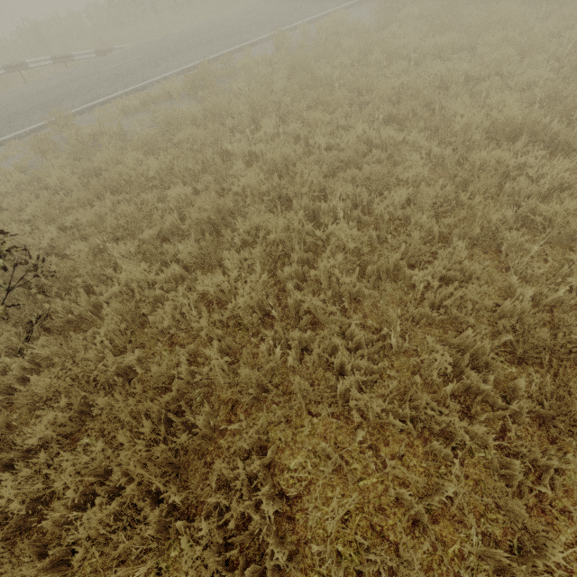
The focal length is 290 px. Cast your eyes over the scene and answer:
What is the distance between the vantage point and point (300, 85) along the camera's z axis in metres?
7.57

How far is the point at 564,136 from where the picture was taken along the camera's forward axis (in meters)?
4.37

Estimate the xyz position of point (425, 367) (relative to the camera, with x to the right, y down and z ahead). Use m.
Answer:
(1.39, 0.80, 2.93)

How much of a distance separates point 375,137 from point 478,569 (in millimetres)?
6142

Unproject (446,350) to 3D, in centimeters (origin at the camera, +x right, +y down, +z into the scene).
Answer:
(156, 61, 285)

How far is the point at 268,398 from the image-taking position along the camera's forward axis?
10.1 ft

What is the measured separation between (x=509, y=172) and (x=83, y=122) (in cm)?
1183

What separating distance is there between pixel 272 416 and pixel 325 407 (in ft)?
1.88

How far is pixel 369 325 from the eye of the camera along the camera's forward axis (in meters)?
3.49

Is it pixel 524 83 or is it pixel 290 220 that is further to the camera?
pixel 524 83

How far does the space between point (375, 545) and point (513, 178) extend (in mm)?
4948

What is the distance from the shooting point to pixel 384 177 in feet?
15.3

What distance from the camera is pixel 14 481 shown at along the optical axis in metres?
2.63

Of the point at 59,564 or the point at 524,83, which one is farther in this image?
the point at 524,83

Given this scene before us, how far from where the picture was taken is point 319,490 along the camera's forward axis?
2.60m

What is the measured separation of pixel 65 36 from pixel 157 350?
24.7 meters

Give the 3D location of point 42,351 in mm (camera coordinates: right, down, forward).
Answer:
(-3152, 804, 3701)

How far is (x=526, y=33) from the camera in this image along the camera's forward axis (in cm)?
703

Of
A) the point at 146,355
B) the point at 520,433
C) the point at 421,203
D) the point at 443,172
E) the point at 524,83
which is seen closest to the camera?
the point at 520,433

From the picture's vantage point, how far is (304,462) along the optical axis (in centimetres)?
276

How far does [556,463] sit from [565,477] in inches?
11.3

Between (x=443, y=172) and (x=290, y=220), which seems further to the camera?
(x=443, y=172)

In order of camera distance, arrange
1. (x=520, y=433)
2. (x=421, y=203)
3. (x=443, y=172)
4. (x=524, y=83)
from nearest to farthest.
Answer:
(x=520, y=433) < (x=421, y=203) < (x=443, y=172) < (x=524, y=83)
